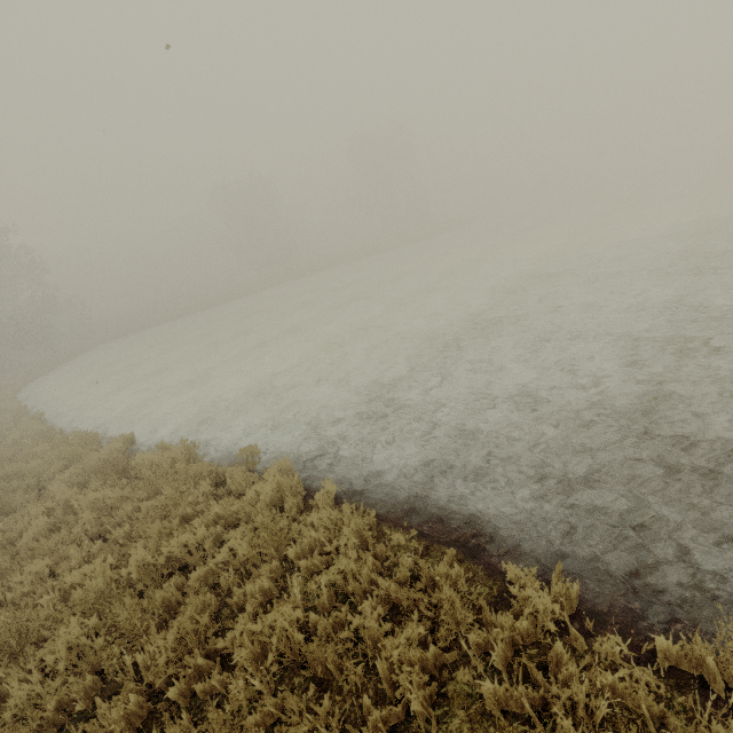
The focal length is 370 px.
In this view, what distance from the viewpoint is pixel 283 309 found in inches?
1131

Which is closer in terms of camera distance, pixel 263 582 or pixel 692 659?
pixel 692 659

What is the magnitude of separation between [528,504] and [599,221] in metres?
25.1

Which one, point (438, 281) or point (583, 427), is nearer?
point (583, 427)

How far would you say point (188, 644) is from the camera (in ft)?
12.6

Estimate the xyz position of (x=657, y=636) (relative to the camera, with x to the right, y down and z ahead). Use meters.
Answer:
(2.27, 2.10, 2.86)

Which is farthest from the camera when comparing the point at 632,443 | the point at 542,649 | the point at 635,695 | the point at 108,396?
the point at 108,396

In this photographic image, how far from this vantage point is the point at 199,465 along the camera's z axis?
6809 mm

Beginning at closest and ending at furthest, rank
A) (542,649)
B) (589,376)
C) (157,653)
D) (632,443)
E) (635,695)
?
(635,695), (542,649), (157,653), (632,443), (589,376)

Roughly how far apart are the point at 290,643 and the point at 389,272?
28.8 meters

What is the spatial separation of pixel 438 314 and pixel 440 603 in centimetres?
1172

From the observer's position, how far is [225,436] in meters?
9.32

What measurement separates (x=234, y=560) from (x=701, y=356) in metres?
8.45

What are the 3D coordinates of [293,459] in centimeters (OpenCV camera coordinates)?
(-144, 185, 727)

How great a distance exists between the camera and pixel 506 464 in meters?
5.50

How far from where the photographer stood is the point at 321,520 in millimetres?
4914

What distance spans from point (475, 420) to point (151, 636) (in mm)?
5495

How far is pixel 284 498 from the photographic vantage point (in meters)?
5.82

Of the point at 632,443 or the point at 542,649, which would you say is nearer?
the point at 542,649
